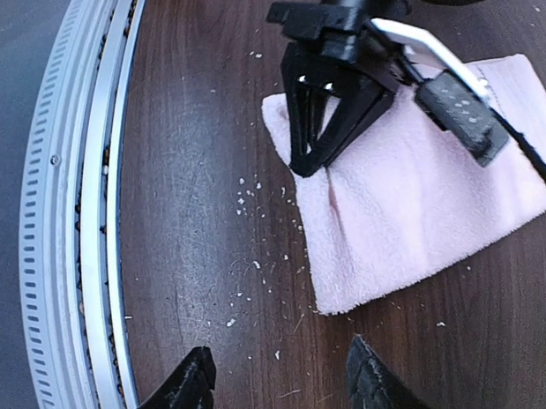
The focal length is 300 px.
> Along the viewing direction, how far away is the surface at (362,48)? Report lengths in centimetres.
It's roughly 13.1 centimetres from the lens.
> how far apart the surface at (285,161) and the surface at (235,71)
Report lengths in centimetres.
Close to 9.5 centimetres.
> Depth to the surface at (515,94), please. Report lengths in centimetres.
20.9 centimetres from the camera.
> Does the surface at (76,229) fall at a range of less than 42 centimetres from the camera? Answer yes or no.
Yes
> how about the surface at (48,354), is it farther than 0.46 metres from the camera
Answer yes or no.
No
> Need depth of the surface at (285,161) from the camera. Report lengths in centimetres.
Somewhere near 22.0 centimetres.
